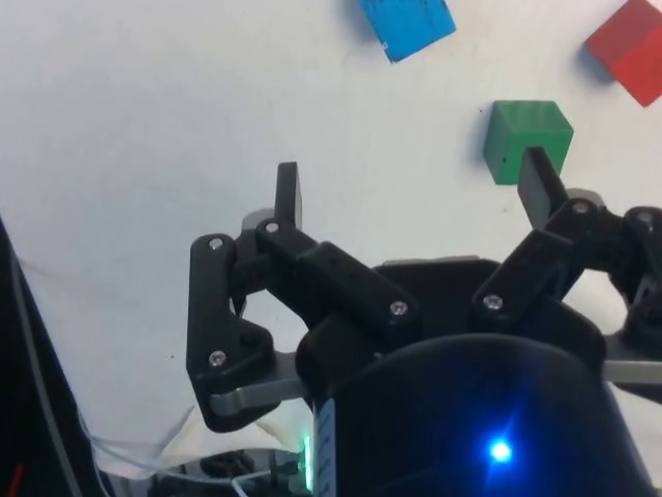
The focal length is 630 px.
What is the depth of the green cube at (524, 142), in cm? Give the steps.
Actual span ≈ 6.7 cm
Opposite edges: (486, 142), (570, 142)
Apparent span = 570 − 486 = 84 px
Depth = focal length × actual span ÷ apparent span = 630 × 6.7 ÷ 84 = 50.2 cm
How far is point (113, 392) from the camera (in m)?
0.734
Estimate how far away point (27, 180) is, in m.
0.548
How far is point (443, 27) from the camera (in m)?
0.418
